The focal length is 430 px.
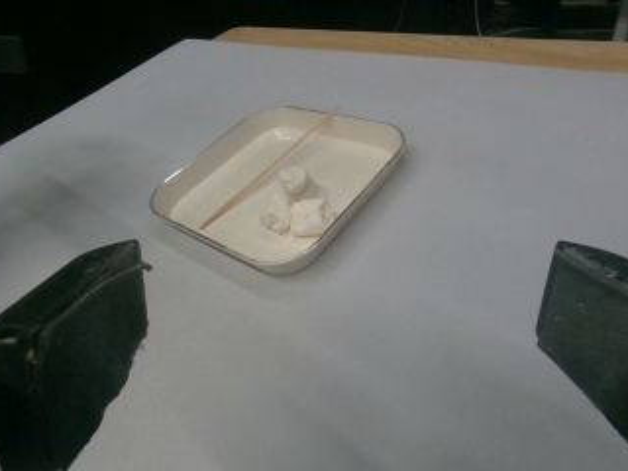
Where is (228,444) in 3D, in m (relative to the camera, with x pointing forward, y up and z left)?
(0.188, -0.094, 0.038)

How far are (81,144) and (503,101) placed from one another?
414 millimetres

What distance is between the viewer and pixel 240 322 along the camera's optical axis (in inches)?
9.24

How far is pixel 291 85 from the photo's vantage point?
0.435m

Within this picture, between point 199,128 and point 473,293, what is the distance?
305mm

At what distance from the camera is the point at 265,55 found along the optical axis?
50.8 cm

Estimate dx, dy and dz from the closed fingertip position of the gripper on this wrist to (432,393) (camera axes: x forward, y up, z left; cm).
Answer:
(7.4, -6.0, -4.7)

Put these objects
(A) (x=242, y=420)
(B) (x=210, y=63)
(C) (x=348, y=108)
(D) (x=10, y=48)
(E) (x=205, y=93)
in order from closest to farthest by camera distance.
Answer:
1. (A) (x=242, y=420)
2. (D) (x=10, y=48)
3. (C) (x=348, y=108)
4. (E) (x=205, y=93)
5. (B) (x=210, y=63)

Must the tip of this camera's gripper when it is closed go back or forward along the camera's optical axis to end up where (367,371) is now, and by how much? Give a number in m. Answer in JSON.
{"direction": "forward", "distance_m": 0.087}

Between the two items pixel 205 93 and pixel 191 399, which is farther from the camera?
pixel 205 93

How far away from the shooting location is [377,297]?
228 millimetres

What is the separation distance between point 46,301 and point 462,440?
0.163m

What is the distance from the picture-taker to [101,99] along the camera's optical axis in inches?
20.94

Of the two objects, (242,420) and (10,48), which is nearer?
(242,420)

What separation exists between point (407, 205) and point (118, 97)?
421 millimetres

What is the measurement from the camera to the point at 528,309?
20.5cm

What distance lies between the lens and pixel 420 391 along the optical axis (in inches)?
7.41

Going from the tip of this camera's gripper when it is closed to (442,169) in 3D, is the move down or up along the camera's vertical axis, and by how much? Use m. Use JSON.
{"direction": "up", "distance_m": 0.053}

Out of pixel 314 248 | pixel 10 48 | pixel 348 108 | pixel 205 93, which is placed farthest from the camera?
pixel 205 93

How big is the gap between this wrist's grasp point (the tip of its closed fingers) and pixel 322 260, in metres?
0.143

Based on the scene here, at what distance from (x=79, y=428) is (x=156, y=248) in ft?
0.800

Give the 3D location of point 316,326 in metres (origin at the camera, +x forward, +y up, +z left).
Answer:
(0.223, -0.048, -0.001)

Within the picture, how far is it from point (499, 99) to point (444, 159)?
3.34 inches

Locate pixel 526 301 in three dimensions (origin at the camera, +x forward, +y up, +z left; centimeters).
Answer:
(20.8, -3.2, -10.2)

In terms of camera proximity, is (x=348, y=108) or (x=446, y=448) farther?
(x=348, y=108)

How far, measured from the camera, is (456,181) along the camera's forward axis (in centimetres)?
27.9

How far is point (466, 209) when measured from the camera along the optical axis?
0.260 metres
